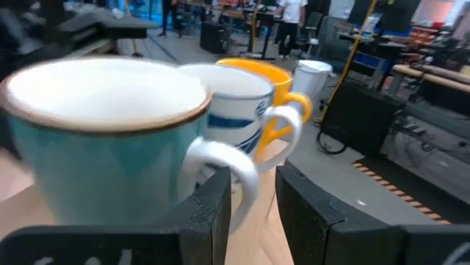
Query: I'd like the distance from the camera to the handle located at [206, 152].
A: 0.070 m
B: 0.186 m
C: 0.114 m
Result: C
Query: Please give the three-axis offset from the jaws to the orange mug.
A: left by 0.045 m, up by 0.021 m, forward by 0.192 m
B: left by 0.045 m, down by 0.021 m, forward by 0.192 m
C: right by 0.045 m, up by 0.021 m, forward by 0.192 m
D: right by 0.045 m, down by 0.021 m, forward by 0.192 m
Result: C
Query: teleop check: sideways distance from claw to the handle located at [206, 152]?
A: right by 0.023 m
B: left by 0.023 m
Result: B
